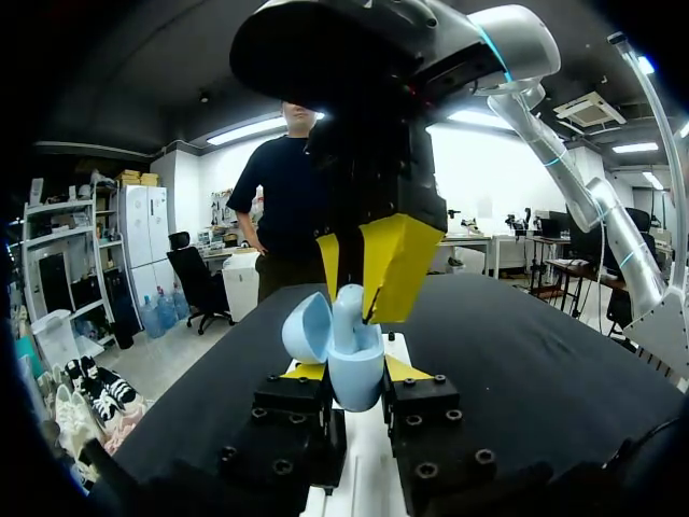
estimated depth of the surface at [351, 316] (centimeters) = 8.5
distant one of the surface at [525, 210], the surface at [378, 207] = surface at [525, 210]
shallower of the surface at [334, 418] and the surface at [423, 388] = surface at [423, 388]
